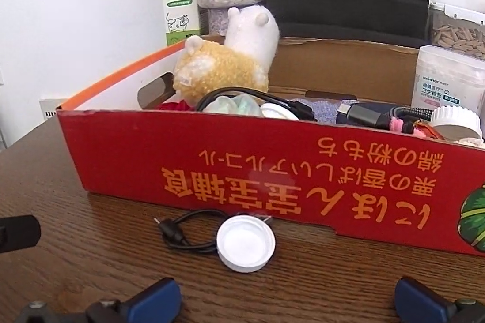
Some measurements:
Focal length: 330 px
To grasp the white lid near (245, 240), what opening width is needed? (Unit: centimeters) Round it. Approx. 3 cm.
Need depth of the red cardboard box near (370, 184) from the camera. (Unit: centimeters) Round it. Approx. 16 cm.
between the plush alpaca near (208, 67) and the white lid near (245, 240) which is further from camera The plush alpaca.
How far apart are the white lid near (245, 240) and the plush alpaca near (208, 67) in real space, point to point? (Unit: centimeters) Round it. Approx. 15 cm.
